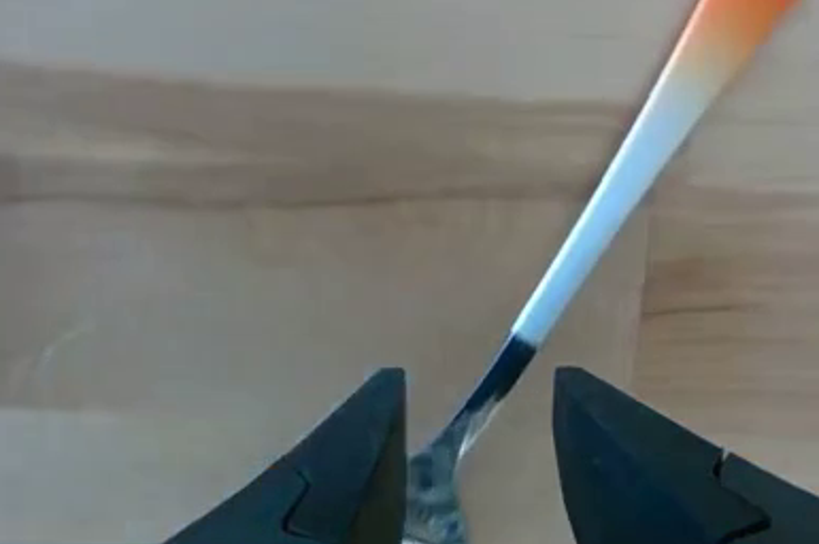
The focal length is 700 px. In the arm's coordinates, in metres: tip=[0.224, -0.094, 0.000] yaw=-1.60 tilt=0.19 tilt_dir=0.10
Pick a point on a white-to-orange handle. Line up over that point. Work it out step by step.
White-to-orange handle: at (666, 111)
Spot straight below the gripper: (490, 377)
Error right in the picture ≈ 0.029 m
Error up in the picture ≈ 0.046 m
Picture right, in the arm's axes = (cos(yaw), sin(yaw)) = (cos(-1.60), sin(-1.60)) = (-0.029, -1.000)
Picture up, in the arm's axes = (-sin(yaw), cos(yaw)) = (1.000, -0.029)
Move = error right * picture right + error up * picture up = 0.029 * (-0.029, -1.000) + 0.046 * (1.000, -0.029) = (0.045, -0.030) m
New position = tip + move = (0.224, -0.094) + (0.045, -0.030) = (0.269, -0.124) m
Distance to move = sqrt(0.045^2 + (-0.030)^2) = 0.054 m
Lined up before the move (within 0.02 m)? 0.054 >= 0.02, so no
